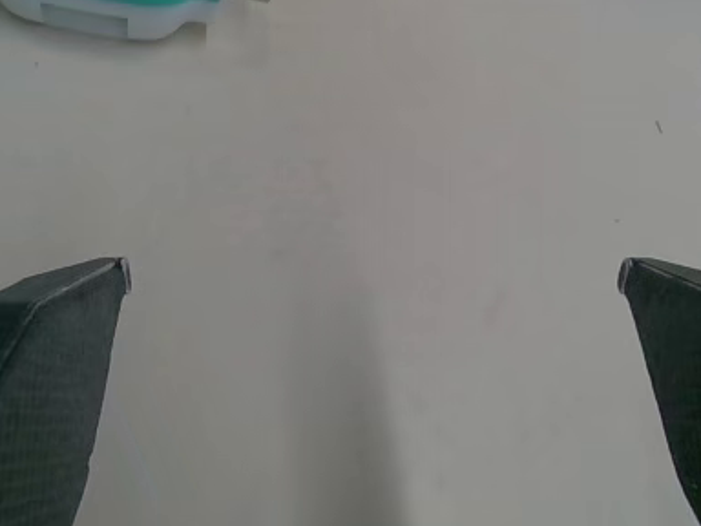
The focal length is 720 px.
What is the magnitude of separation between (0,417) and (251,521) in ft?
0.294

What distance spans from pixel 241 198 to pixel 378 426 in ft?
0.232

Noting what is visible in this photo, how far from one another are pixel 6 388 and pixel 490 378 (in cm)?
13.4

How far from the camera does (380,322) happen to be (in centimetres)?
18.2

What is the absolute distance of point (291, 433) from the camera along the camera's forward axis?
15.8cm

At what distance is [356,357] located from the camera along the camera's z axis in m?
0.174

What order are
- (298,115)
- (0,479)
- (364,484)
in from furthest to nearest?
1. (298,115)
2. (364,484)
3. (0,479)

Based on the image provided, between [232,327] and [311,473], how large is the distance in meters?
0.038

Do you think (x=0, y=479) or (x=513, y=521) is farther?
(x=513, y=521)

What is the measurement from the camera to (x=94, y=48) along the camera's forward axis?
209mm

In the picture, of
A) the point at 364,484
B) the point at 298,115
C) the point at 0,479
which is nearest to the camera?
the point at 0,479

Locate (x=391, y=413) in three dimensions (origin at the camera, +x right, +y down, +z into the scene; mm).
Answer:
(10, 35, 168)

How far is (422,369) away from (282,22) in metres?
0.130

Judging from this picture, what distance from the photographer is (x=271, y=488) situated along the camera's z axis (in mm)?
149

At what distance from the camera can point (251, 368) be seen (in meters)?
0.164

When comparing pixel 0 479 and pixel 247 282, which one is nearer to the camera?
pixel 0 479

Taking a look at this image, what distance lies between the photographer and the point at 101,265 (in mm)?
96

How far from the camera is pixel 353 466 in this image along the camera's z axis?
15.8 centimetres

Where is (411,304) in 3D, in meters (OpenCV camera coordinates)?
(0.016, 0.010, 0.187)

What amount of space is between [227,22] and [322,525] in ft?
0.525

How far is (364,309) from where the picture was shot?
0.183m

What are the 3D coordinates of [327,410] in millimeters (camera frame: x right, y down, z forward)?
(-5, 33, 164)

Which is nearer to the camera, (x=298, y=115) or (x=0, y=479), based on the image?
(x=0, y=479)
